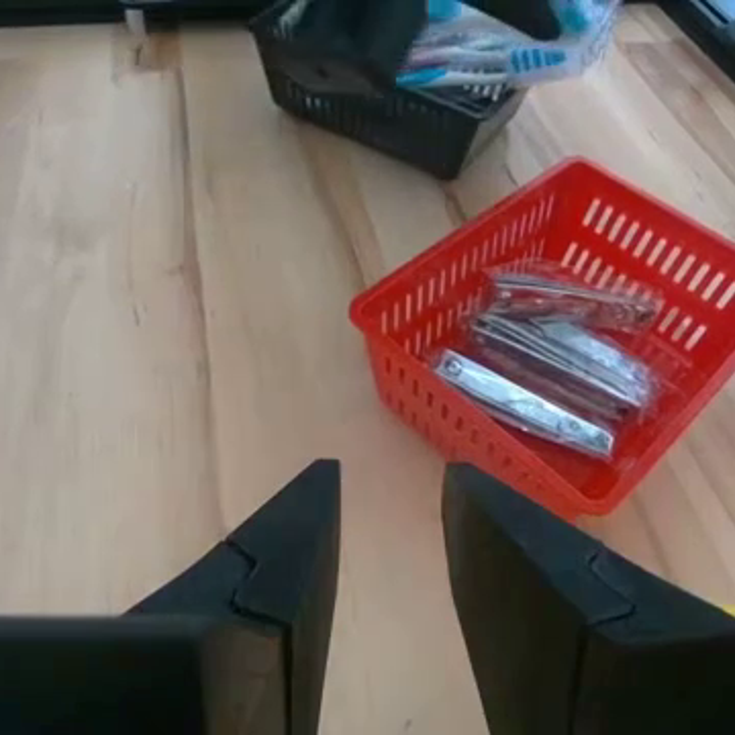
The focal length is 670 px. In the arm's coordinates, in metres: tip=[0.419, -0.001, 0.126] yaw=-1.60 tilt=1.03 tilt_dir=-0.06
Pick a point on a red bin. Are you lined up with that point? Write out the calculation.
Red bin: at (572, 335)
Going straight down, the gripper lands at: (357, 687)
Error right in the picture ≈ 0.098 m
Error up in the picture ≈ 0.143 m
Picture right, in the arm's axes = (cos(yaw), sin(yaw)) = (cos(-1.60), sin(-1.60)) = (-0.029, -1.000)
Picture up, in the arm's axes = (-sin(yaw), cos(yaw)) = (1.000, -0.029)
Move = error right · picture right + error up · picture up = 0.098 · (-0.029, -1.000) + 0.143 · (1.000, -0.029) = (0.140, -0.102) m
Target = tip + move = (0.419, -0.001) + (0.140, -0.102) = (0.559, -0.103) m
Length of the move = √(0.140² + (-0.102)²) = 0.173 m
Lined up (within 0.02 m)? 0.173 ≥ 0.02, so no
